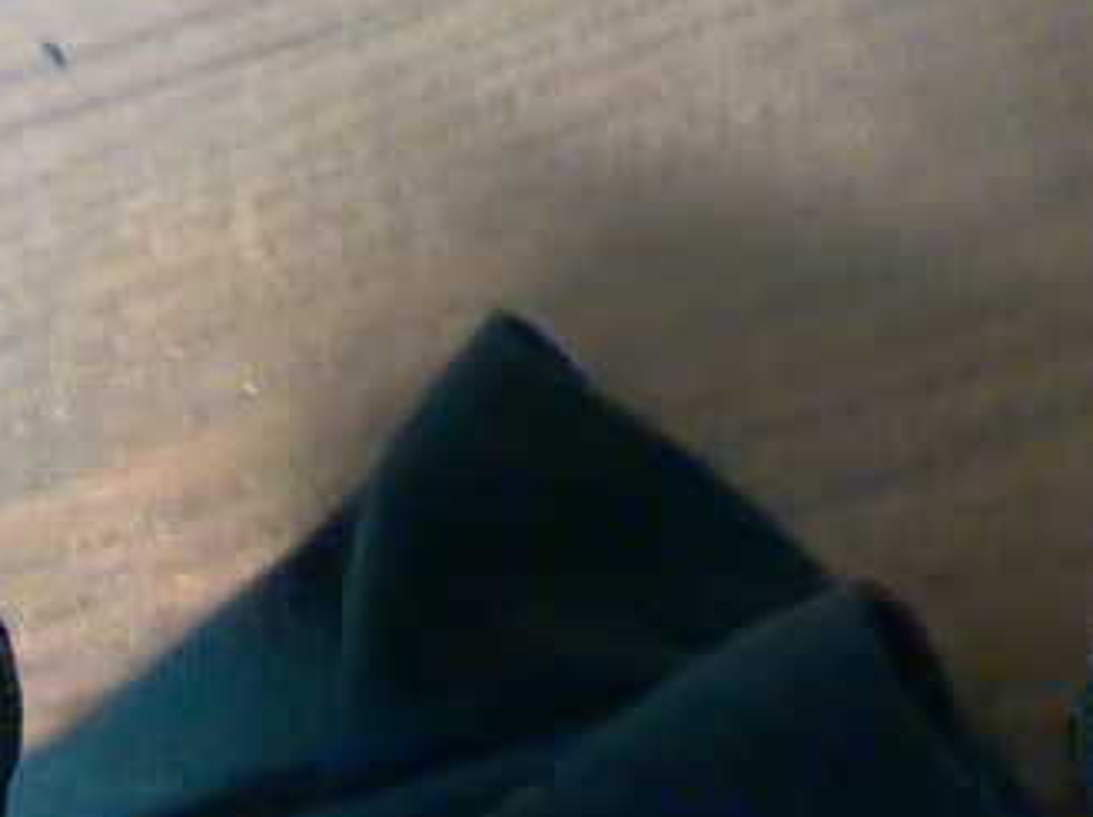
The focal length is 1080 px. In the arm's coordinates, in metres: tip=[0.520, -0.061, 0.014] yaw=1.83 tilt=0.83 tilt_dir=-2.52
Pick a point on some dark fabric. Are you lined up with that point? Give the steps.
Dark fabric: pixel (549, 705)
Going straight down, the gripper lands at: (616, 708)
Gap right in the image ~ -0.008 m
Gap up in the image ~ 0.000 m
Image right, in the arm's axes = (cos(yaw), sin(yaw)) = (cos(1.83), sin(1.83)) = (-0.256, 0.967)
Image up, in the arm's axes = (-sin(yaw), cos(yaw)) = (-0.967, -0.256)
Move = gap right * image right + gap up * image up = -0.008 * (-0.256, 0.967) + 0.000 * (-0.967, -0.256) = (0.002, -0.008) m
Goal = tip + move = (0.520, -0.061) + (0.002, -0.008) = (0.522, -0.069) m
Distance to move = sqrt(0.002**2 + (-0.008)**2) = 0.008 m
Lined up (within 0.02 m)? 0.008 < 0.02, so yes
